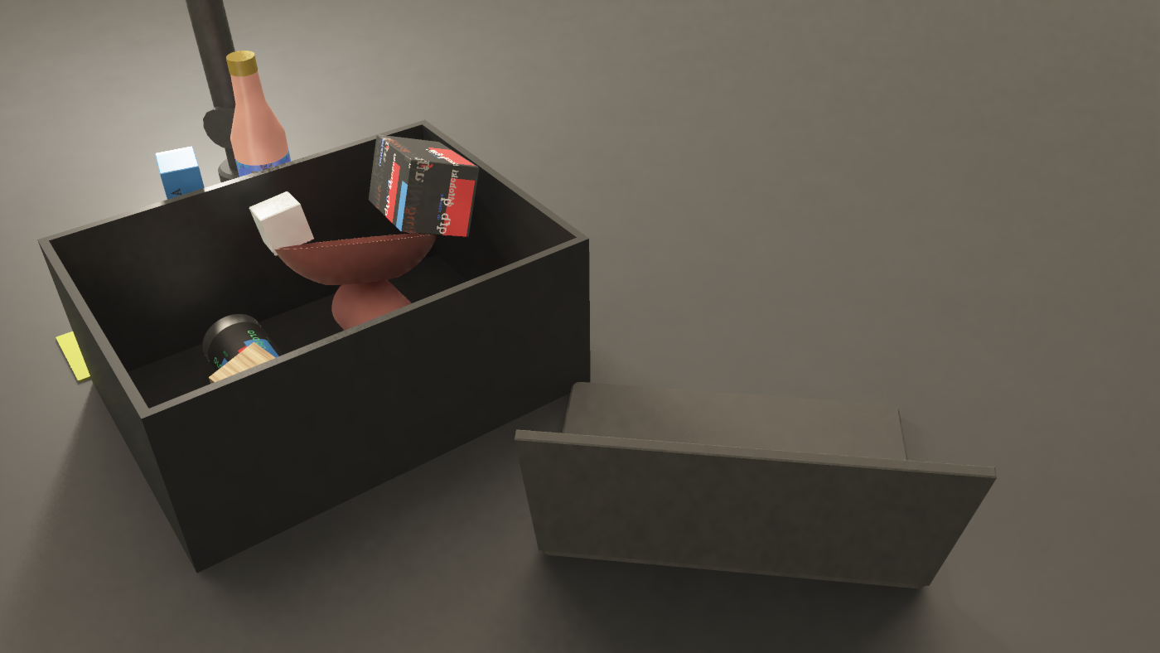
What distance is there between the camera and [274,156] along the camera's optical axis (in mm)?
1167

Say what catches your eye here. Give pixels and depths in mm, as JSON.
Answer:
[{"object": "bowl", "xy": [357, 258], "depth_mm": 919}, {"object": "box", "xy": [422, 186], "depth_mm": 946}]

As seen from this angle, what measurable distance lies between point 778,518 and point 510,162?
0.783 meters

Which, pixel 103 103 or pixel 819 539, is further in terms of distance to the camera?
pixel 103 103

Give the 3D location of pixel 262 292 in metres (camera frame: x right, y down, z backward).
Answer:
(-0.337, -0.036, -1.102)

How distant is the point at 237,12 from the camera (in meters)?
1.861

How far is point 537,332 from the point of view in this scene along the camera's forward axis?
0.952 metres

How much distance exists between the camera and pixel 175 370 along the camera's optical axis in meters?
1.054

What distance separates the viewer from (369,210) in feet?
3.713

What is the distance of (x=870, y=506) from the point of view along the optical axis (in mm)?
717

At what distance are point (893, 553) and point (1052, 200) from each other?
718 millimetres

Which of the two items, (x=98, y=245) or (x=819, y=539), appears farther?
(x=98, y=245)

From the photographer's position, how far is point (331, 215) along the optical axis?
110.5cm

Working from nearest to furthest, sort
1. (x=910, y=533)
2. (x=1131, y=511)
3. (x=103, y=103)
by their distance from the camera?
1. (x=910, y=533)
2. (x=1131, y=511)
3. (x=103, y=103)

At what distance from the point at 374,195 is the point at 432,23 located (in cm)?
87.1

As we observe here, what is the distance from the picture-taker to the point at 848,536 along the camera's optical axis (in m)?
0.762

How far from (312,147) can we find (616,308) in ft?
1.854

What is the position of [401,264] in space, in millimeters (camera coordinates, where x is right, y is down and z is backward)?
(-163, -57, -952)
